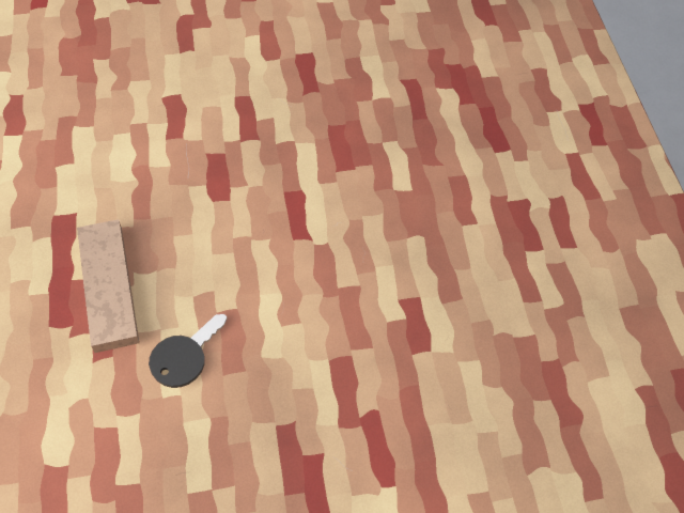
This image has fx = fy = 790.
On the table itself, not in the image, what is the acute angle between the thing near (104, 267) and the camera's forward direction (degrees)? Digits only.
19
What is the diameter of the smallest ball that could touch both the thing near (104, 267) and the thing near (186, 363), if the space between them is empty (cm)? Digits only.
1
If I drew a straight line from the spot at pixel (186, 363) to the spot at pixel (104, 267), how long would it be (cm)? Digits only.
7
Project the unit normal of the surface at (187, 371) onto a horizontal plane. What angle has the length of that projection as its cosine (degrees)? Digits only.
90
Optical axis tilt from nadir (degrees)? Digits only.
32
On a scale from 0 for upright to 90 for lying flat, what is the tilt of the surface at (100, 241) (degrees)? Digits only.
90
